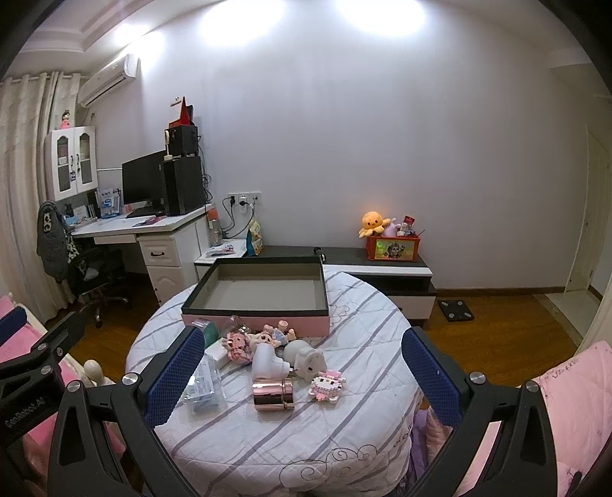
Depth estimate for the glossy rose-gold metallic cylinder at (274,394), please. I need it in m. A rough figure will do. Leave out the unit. 0.27
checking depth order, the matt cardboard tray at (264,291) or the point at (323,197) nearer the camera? matt cardboard tray at (264,291)
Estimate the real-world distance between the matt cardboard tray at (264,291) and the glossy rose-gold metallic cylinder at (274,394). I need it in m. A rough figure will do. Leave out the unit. 0.32
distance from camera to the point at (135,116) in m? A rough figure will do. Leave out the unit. 1.37
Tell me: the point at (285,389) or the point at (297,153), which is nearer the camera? point at (285,389)
